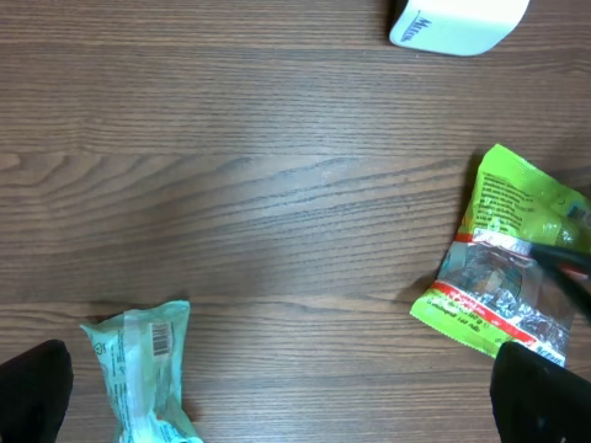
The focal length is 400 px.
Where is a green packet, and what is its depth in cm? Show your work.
Pixel: (486, 305)
Edge pixels: (481, 349), (559, 185)
Size in the image = √((559 - 481)² + (349 - 185)²) = 182 px
Physical size ≈ 16.0 cm
Depth = focal length · physical size / size in the image = 400 · 16.0 / 182 = 35.2 cm
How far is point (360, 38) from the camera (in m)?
0.343
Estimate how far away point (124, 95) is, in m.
0.328
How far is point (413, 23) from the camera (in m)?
0.308
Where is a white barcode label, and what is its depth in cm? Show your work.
Pixel: (160, 330)
Edge pixels: (161, 324), (161, 356)
Size in the image = 356 - 324 = 32 px
Physical size ≈ 2.4 cm
Depth = focal length · physical size / size in the image = 400 · 2.4 / 32 = 30.0 cm
